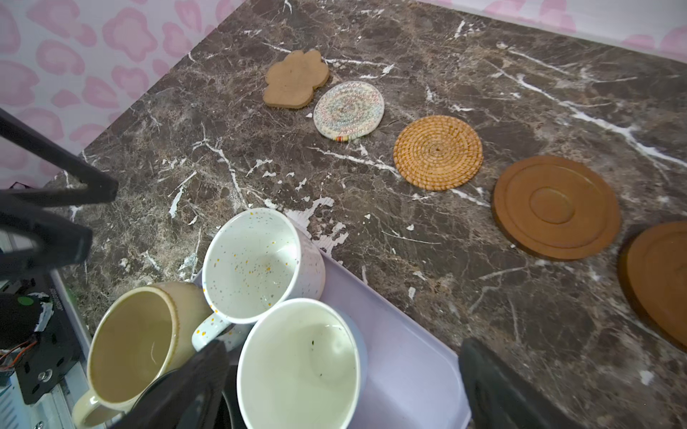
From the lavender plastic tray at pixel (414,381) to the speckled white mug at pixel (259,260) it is 19 cm.
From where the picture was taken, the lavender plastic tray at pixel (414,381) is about 22 cm away.
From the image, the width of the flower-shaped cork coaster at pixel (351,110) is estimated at 11 cm.
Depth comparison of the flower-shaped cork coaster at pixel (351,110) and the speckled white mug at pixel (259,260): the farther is the flower-shaped cork coaster.
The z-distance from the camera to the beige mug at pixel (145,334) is 25 cm.
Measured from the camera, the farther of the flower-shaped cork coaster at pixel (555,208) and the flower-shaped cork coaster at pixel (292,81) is the flower-shaped cork coaster at pixel (292,81).
